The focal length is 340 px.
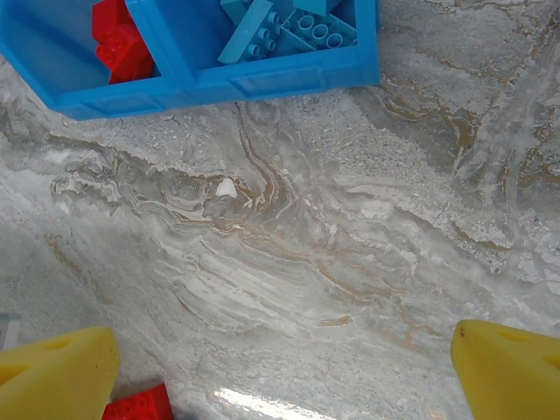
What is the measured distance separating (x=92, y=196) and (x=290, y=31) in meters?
0.263

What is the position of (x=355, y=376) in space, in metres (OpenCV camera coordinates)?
(0.056, 0.124, 0.254)

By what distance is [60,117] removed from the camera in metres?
0.399

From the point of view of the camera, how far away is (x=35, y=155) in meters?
0.404

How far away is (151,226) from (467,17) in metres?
0.327

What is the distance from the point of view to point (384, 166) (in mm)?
269

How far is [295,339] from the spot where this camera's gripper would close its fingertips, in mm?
192

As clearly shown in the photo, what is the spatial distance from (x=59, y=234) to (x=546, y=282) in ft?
1.464

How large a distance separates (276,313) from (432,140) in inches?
7.26

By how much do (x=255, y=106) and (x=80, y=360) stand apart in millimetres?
272

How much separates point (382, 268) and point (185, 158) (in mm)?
207

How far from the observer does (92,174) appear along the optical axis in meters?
0.369

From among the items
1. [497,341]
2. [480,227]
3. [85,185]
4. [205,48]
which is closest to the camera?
[497,341]

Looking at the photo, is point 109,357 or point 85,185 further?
point 85,185

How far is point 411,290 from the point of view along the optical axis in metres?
0.250

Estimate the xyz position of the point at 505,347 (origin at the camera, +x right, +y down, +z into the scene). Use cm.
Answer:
(4.8, 3.0, 7.3)

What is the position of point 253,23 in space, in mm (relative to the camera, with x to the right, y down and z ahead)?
(-24, -159, 288)

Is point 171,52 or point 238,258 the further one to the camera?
point 238,258

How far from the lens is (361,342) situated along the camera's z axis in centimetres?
25.6

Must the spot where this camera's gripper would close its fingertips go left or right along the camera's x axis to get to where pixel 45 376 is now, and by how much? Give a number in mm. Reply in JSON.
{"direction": "left", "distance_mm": 48}

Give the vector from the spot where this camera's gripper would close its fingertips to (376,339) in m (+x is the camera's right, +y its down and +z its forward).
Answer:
(0.070, 0.061, 0.159)

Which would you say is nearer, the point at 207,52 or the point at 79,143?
the point at 207,52

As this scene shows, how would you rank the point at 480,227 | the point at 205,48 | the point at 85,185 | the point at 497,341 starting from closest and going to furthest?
the point at 497,341 < the point at 480,227 < the point at 205,48 < the point at 85,185

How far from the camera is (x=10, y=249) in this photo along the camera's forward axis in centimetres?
39.4

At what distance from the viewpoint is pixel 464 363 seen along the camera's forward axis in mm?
89

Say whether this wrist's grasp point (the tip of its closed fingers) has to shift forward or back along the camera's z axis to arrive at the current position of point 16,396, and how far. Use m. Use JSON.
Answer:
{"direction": "back", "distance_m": 0.033}

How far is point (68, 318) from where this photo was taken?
1.151 feet
